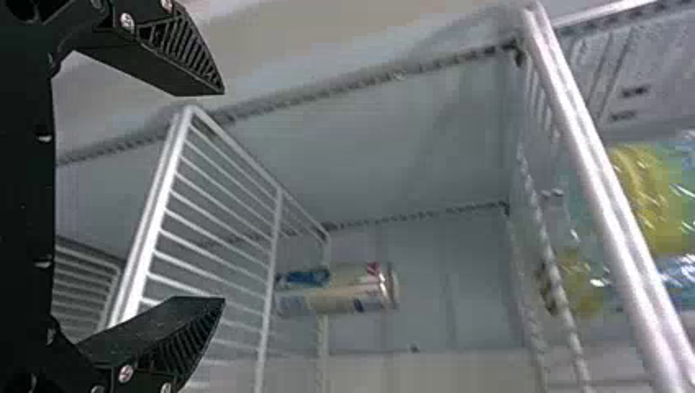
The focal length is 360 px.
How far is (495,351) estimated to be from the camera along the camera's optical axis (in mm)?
439

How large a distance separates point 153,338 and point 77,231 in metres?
0.624

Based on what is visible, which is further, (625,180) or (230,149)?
(230,149)

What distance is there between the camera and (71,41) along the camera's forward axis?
93 millimetres

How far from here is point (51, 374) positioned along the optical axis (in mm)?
82

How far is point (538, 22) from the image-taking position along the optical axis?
21.7 cm

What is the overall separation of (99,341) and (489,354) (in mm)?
436

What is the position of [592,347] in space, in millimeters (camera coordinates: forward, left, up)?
(416, -282, -181)

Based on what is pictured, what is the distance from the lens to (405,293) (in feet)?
1.718

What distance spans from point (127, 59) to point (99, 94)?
0.248 meters

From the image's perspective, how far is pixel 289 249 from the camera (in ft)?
1.953

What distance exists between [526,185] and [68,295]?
0.752 m

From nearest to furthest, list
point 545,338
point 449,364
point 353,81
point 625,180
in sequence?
1. point 625,180
2. point 353,81
3. point 545,338
4. point 449,364

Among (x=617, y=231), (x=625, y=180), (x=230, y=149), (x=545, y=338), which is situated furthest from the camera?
(x=545, y=338)

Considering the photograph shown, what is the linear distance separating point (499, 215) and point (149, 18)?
49.4 cm

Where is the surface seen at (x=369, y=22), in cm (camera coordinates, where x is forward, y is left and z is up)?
(25.9, -1.2, 12.6)

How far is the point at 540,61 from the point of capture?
20.2 cm

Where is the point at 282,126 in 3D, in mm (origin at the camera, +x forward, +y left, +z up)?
(358, 71, 69)

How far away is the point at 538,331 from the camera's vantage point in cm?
41.5

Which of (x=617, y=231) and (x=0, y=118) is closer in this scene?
(x=0, y=118)

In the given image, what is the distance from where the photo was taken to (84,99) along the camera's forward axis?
1.072ft

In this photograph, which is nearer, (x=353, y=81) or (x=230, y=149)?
(x=353, y=81)

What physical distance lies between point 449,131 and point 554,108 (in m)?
0.181
